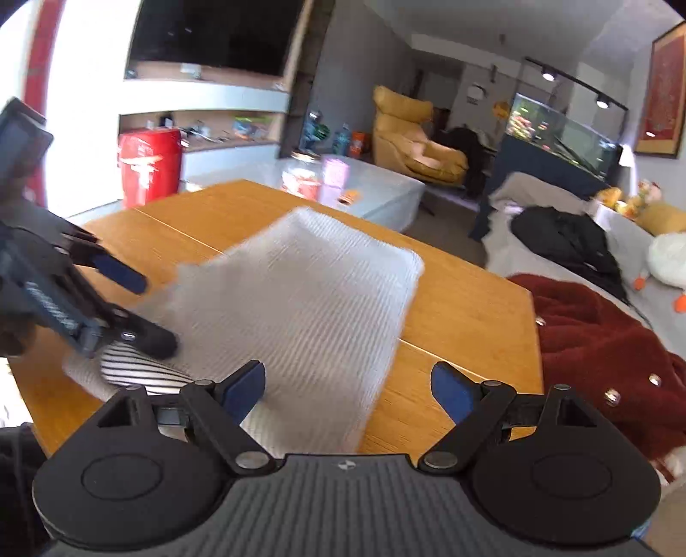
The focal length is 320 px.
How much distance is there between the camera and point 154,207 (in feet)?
1.402

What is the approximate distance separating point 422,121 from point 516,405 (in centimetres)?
316.5

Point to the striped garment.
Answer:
(300, 291)

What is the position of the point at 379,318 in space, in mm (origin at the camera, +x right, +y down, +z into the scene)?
(26, 22, 257)

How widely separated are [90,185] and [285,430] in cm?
209.4

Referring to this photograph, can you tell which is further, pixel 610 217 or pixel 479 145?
pixel 479 145

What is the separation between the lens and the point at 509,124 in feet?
6.401

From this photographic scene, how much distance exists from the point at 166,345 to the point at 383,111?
2901mm

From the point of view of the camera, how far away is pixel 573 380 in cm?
28.9

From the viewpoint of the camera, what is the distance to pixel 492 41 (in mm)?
3548

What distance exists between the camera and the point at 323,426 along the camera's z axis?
0.160m

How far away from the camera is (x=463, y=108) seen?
16.545 ft

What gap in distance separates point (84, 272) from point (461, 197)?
13.253 ft

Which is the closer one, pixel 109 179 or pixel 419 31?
pixel 109 179

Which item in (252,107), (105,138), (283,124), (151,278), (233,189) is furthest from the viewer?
(283,124)

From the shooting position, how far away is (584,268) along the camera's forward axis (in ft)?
3.032

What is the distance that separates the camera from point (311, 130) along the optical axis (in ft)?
10.614

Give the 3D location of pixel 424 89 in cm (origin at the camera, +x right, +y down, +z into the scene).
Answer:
(154.8, -404.2, 536.5)
